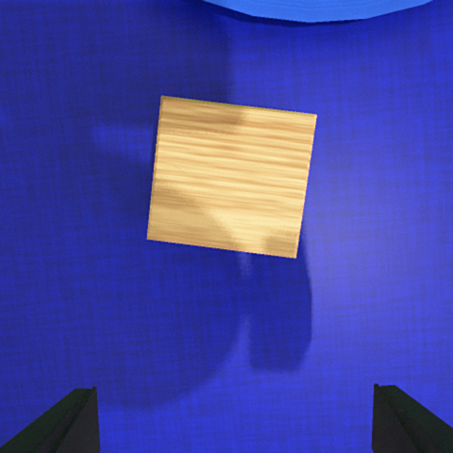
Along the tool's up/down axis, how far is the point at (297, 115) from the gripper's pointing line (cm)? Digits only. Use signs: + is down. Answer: -8
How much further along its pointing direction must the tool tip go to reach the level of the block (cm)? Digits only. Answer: 4
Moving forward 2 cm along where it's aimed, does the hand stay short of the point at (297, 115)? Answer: Yes
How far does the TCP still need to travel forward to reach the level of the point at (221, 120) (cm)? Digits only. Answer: 4
